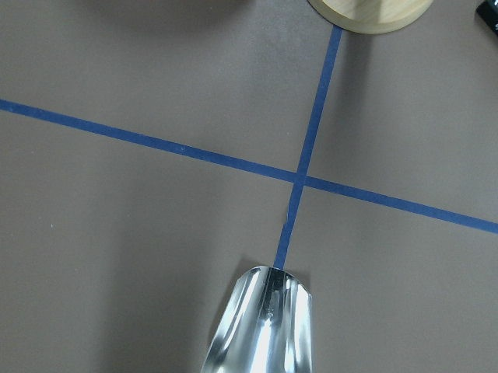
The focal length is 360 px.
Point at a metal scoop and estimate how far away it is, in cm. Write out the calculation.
Location: (263, 333)
Edges: (221, 319), (310, 319)
Apparent size = 310 − 221 = 89 px
Actual size ≈ 8.1 cm
Distance from the camera = focal length × actual size / apparent size = 360 × 8.1 / 89 = 32.8 cm
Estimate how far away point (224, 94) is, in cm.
35.2
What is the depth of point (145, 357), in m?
0.337
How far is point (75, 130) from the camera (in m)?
0.346
